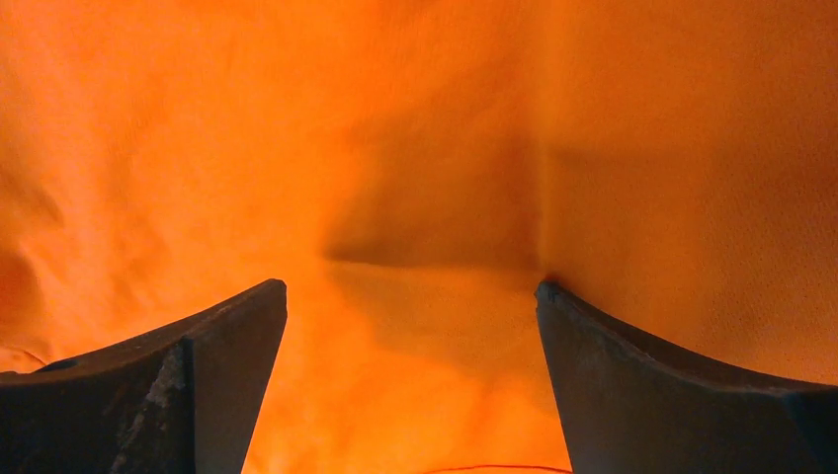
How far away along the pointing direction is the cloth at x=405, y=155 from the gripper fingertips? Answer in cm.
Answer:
Approx. 2.7 centimetres.
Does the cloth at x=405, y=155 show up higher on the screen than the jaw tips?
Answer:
Yes.
